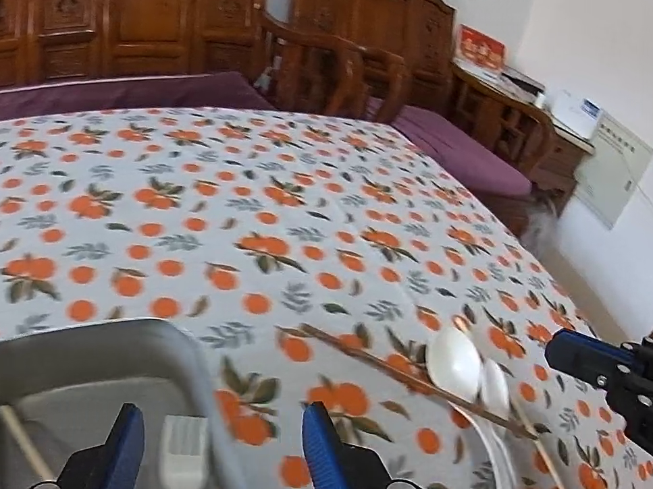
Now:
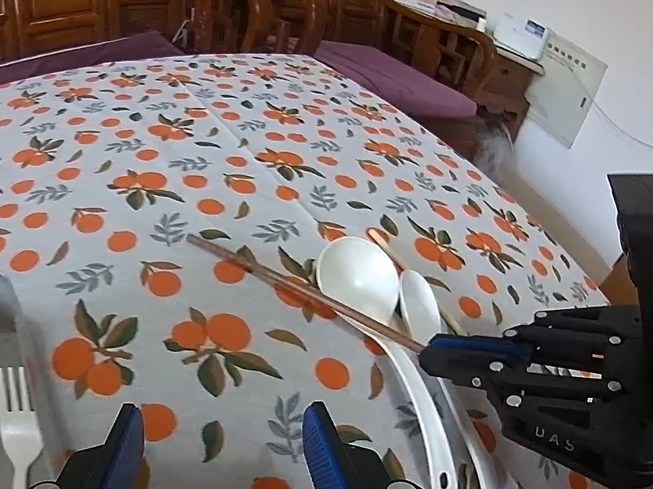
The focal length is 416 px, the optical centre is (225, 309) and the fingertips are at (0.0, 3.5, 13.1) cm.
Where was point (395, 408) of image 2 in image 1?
[472, 472]
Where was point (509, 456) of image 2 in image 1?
out of view
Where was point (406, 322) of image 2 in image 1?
[484, 403]
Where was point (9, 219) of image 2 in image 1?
[141, 261]
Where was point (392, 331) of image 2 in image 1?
[475, 410]
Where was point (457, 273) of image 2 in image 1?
[519, 361]
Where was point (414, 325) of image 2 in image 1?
[490, 406]
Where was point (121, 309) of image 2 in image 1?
[263, 368]
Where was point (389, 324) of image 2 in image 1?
[474, 404]
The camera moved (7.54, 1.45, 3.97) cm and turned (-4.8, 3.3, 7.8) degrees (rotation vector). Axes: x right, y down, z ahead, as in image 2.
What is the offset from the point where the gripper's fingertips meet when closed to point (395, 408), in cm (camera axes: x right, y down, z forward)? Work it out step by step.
In image 1: (472, 472)
Lens distortion: too large to triangulate
Depth by eye ≈ 21.7 cm
Right of the camera ≈ 9.7 cm
Down from the camera ≈ 5.6 cm
Offset = (right, down, depth) - fingertips = (9.7, 5.6, 21.7) - (0.0, 3.5, 13.1) = (9.7, 2.1, 8.6) cm
Between the fingers? no
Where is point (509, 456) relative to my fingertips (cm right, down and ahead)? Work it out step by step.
In image 1: out of view, so can't triangulate
Depth by eye ≈ 19.8 cm
Right of the camera ≈ 17.3 cm
Down from the camera ≈ 9.0 cm
Offset = (right, down, depth) - fingertips = (17.3, 9.0, 19.8) - (0.0, 3.5, 13.1) = (17.3, 5.5, 6.7) cm
Between the fingers? no
